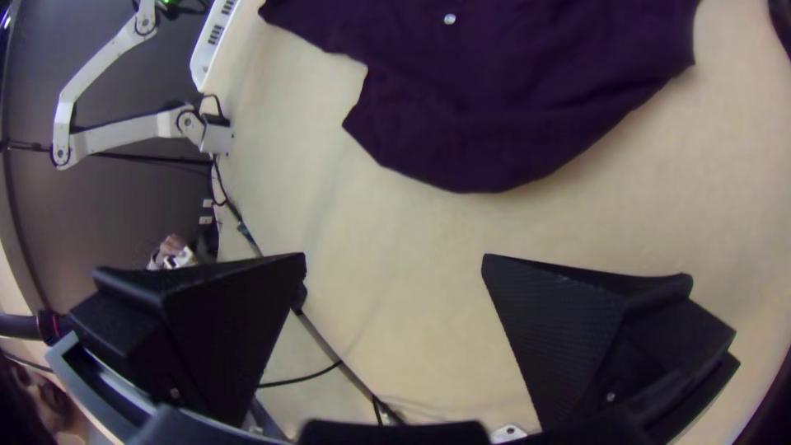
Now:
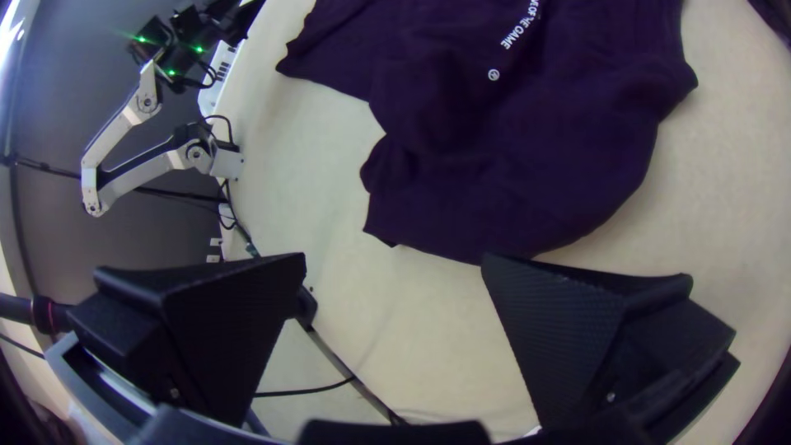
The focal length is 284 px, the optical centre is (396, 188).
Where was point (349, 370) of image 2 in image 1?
[337, 355]
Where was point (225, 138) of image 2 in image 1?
[214, 111]
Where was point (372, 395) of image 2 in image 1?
[357, 380]
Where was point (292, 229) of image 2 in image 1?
[283, 213]
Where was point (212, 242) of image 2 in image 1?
[204, 203]
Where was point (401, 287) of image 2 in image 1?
[391, 283]
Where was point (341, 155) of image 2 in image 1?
[333, 142]
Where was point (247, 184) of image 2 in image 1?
[238, 161]
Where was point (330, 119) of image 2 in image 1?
[323, 102]
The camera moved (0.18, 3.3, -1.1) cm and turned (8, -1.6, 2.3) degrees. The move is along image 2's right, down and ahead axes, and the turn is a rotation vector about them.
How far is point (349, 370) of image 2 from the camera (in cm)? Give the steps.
In image 1: (337, 355)
Lens distortion: too large to triangulate
Estimated depth ≈ 27.8 cm
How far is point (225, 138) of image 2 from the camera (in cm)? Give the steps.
In image 1: (214, 111)
Lens distortion: too large to triangulate
Estimated depth ≈ 58.0 cm
